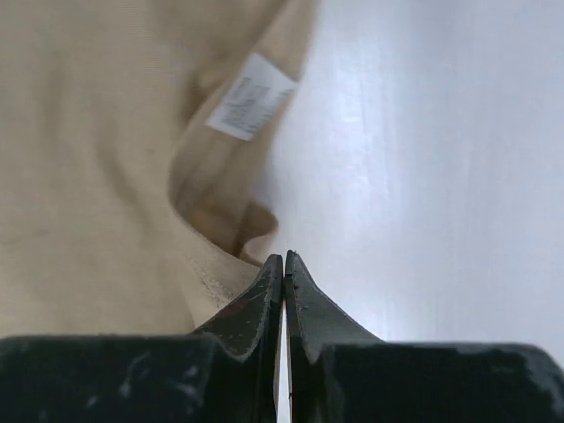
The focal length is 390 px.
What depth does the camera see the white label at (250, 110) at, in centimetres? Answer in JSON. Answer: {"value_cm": 16.1}
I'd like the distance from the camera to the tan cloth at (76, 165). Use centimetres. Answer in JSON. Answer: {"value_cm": 17.2}
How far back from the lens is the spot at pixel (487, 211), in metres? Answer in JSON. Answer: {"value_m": 0.192}
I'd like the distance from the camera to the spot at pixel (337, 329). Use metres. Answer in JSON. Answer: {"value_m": 0.079}
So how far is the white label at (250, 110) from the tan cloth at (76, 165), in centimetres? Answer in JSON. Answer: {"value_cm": 8.0}
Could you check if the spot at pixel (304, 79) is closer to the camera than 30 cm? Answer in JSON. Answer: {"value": true}
